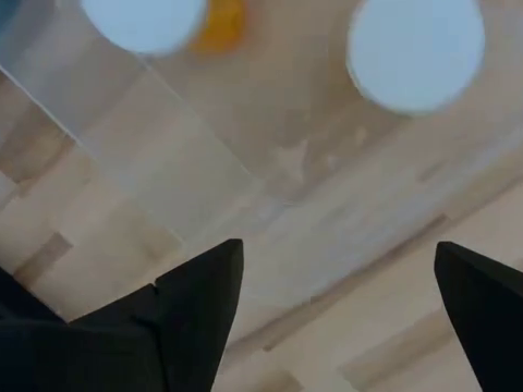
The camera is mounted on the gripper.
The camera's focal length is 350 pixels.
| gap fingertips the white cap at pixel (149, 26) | 101 mm |
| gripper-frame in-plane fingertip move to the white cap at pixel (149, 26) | left 65 mm / up 70 mm |
